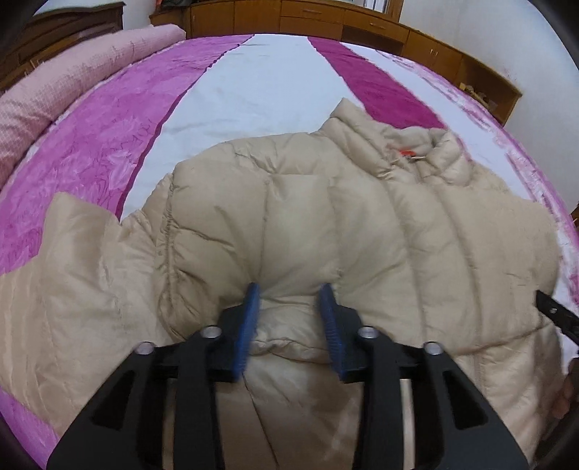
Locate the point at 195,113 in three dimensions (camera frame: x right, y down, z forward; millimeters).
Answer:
(-122, -163, 246)

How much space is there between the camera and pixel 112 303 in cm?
8.4

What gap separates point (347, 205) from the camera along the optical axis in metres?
0.139

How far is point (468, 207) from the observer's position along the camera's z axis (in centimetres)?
15.2

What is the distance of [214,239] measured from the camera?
110mm

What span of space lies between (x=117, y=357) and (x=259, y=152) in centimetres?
16.5

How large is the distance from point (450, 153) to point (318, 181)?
17.7cm

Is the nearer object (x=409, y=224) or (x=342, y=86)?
(x=409, y=224)

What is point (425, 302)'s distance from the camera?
0.109 m

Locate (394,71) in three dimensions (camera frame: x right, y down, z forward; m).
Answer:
(0.359, -0.558, 0.533)

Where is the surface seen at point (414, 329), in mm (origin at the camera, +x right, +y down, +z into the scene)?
(70, 51, 102)

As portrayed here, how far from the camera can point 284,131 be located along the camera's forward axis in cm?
22.9

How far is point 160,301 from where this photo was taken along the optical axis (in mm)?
96

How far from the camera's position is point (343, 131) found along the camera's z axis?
0.617ft

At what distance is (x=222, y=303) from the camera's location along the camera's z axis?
104 millimetres

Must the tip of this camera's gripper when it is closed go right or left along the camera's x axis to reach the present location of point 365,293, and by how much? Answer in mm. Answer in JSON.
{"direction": "right", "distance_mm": 43}

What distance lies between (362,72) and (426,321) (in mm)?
570

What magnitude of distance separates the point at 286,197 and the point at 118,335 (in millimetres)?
122

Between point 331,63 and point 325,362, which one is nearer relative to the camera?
point 325,362

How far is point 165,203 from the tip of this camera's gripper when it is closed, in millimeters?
100

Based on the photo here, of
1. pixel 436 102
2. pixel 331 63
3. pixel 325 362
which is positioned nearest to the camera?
pixel 325 362

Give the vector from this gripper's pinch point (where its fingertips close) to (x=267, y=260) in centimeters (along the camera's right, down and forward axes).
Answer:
(-1.0, -2.2, -1.5)

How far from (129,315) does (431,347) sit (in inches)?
5.28

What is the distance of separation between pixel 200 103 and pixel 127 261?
0.864ft

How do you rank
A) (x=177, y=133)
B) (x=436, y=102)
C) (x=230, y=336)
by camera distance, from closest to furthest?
(x=230, y=336), (x=177, y=133), (x=436, y=102)

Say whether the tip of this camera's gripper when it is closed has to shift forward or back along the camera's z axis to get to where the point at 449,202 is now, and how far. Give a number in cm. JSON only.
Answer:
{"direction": "forward", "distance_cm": 2.1}
